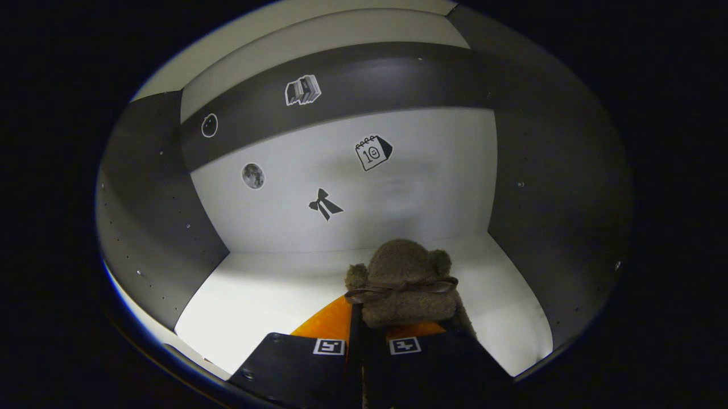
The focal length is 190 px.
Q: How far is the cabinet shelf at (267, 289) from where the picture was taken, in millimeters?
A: 202mm
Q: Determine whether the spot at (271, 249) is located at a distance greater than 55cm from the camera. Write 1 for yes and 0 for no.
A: 0
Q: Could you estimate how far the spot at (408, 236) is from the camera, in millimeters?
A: 254mm
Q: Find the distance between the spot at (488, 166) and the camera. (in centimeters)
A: 19.4cm
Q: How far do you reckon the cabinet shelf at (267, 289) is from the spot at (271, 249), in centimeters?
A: 9.9cm
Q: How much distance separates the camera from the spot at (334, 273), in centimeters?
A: 22.8cm
